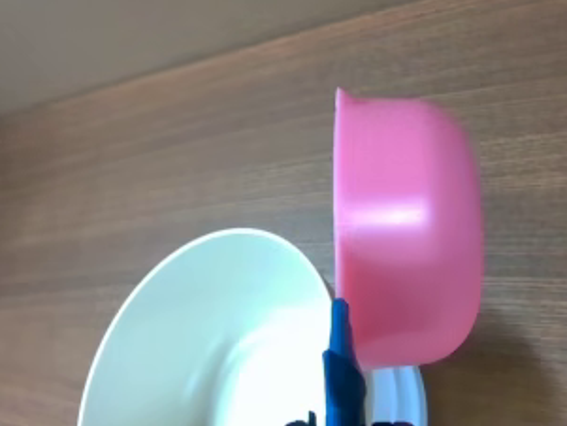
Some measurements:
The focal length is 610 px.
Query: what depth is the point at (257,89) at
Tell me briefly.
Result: 21.8 in, roughly.
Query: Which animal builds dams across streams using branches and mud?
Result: Beavers build dams out of branches and mud.
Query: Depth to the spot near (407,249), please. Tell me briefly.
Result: Looks like 4.9 in.
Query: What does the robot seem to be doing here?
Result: It seems to be handling the pink bowl-like container next to the pale one.
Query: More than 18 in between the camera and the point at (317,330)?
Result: no
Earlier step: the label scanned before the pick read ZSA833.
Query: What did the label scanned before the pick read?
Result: The label read ZSA833.
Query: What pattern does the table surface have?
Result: It has a brown wood grain with streaky lines.
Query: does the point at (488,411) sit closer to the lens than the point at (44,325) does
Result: yes
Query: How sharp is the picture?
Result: Rather soft and blurry.
